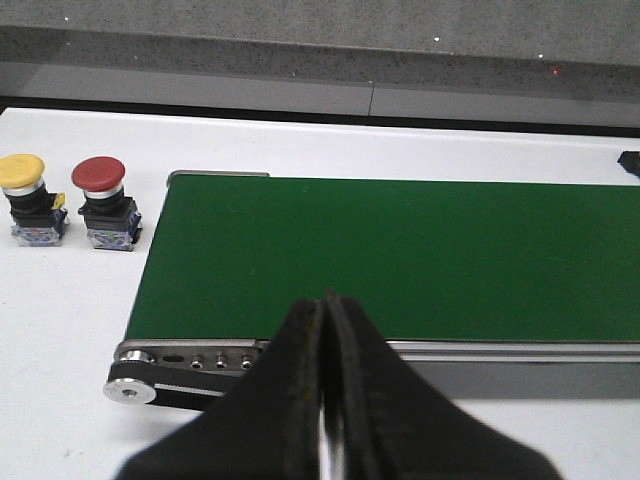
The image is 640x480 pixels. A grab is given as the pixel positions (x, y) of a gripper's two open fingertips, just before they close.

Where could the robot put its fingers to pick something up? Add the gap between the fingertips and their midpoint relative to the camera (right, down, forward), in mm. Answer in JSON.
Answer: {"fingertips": [[66, 210], [146, 189]], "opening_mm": 61, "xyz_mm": [-173, -15, 400]}

